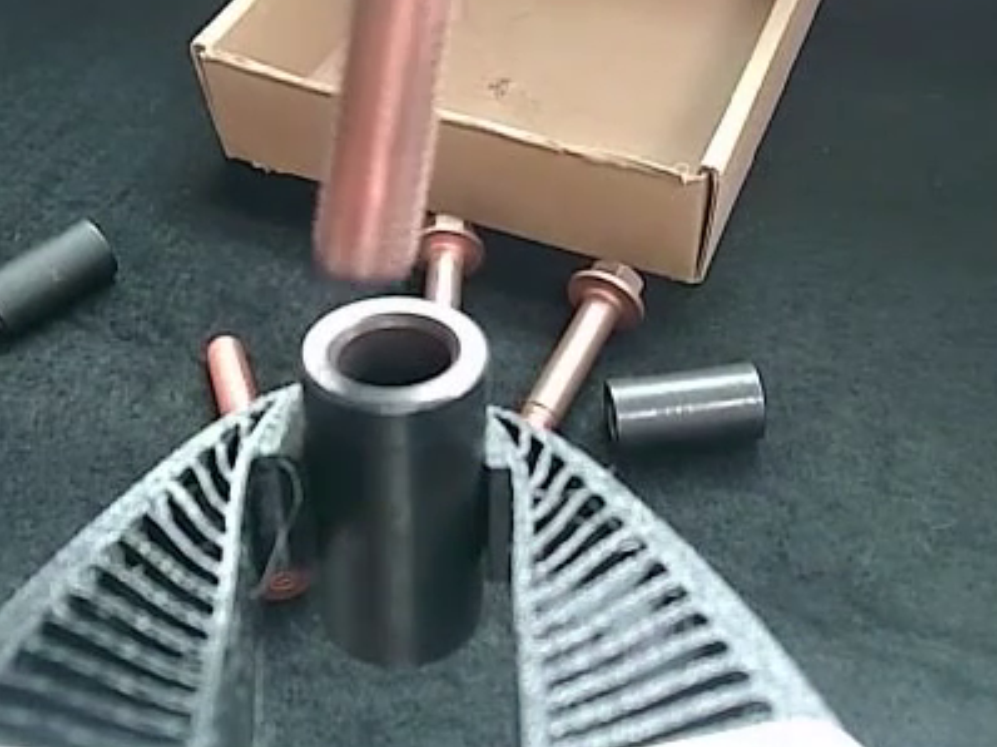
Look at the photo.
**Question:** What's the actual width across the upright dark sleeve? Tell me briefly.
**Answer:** Measured across, the upright dark sleeve comes to 2.0 cm.

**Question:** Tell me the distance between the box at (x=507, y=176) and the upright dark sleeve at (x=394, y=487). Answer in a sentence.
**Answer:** The distance separating the box and the upright dark sleeve is roughly 20.0 cm.

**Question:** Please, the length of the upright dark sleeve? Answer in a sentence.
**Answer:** Tip to tip, the upright dark sleeve measures about 4.1 cm.

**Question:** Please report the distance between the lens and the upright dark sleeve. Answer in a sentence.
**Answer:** The upright dark sleeve appears at a camera distance of 11.4 cm.

